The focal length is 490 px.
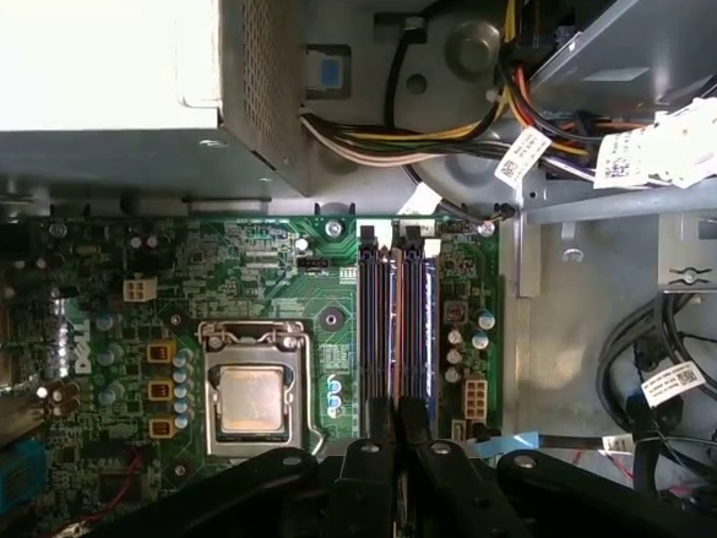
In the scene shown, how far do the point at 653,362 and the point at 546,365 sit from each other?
1.94 inches

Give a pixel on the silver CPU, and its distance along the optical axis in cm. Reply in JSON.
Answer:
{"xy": [255, 400], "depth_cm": 23.0}

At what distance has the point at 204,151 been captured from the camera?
0.110 m

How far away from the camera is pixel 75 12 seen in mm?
85

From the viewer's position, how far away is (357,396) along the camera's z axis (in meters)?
0.230

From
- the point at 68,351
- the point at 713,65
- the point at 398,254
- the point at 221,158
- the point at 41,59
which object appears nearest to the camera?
the point at 41,59

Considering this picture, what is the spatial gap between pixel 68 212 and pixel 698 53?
0.860 feet

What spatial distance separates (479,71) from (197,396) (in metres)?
0.208

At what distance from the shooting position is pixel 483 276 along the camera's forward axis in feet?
0.761

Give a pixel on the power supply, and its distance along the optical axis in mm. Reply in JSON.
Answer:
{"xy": [101, 54], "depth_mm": 86}

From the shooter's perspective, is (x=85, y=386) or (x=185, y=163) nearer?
(x=185, y=163)

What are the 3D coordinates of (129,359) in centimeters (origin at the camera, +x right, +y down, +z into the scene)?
(-11.1, 4.4, 23.4)

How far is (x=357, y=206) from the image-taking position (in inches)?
9.31

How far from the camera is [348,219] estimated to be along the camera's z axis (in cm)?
23.0

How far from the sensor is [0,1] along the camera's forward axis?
0.085 m

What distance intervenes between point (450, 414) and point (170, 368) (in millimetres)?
135

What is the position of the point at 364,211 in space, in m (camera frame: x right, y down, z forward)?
(0.003, -0.028, 0.237)

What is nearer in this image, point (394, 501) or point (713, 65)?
point (394, 501)

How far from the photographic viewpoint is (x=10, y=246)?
0.215m
